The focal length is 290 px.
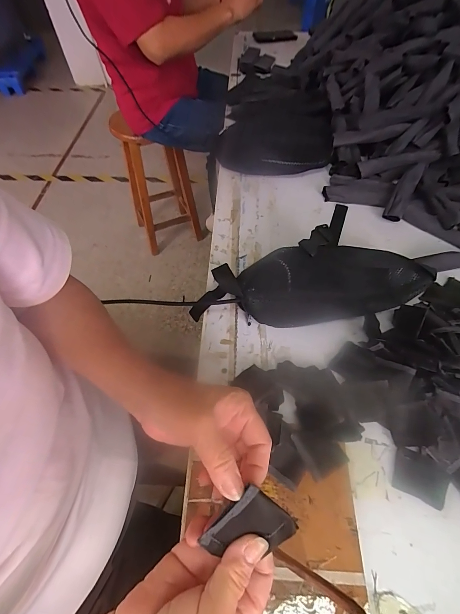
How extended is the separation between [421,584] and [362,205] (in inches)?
23.43

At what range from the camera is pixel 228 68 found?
124.8 cm

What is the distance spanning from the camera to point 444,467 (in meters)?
0.335

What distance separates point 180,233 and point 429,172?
1.362 meters

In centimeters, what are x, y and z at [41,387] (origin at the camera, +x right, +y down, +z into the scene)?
(-15.2, 6.5, 23.8)

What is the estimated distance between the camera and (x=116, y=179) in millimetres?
2099

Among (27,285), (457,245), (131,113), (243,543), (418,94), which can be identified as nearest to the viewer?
(243,543)

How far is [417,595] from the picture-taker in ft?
0.940

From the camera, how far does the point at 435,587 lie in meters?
0.290

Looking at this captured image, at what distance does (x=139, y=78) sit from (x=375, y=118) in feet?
2.364

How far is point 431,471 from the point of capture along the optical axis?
33.8cm

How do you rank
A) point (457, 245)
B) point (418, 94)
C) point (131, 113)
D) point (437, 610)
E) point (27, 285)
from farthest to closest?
point (131, 113), point (418, 94), point (457, 245), point (437, 610), point (27, 285)

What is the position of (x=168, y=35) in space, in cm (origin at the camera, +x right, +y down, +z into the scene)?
(-16.9, -74.2, 80.6)

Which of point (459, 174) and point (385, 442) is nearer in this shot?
point (385, 442)

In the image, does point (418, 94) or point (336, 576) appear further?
point (418, 94)

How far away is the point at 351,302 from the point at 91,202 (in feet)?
6.530

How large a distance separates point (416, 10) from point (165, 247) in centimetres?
132.3

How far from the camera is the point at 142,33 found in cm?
78.8

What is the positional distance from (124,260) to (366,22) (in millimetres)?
1377

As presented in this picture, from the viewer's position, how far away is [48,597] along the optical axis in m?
0.259

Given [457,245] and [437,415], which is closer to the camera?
[437,415]

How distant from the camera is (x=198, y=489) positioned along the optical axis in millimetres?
327

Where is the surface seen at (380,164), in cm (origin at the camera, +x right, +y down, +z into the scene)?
(31.8, -30.1, 62.2)
